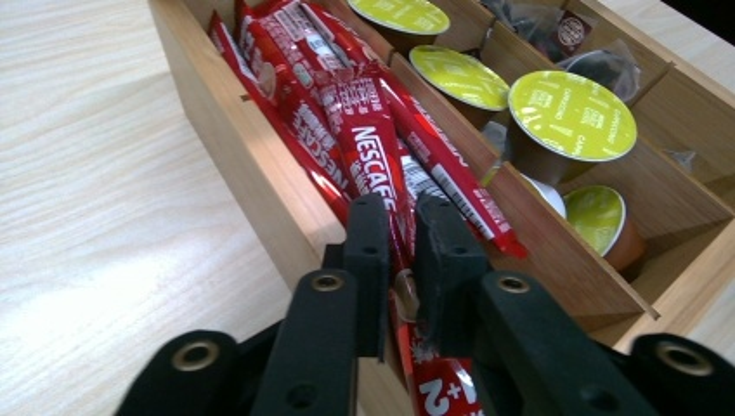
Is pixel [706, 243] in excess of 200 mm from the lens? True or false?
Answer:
false
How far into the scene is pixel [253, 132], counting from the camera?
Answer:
131 mm
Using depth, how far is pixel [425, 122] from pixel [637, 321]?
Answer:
98 mm
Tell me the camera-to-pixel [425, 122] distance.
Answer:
149 mm
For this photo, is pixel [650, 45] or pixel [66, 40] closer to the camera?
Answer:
pixel [650, 45]
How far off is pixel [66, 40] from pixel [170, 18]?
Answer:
147 mm
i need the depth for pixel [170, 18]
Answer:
156 mm
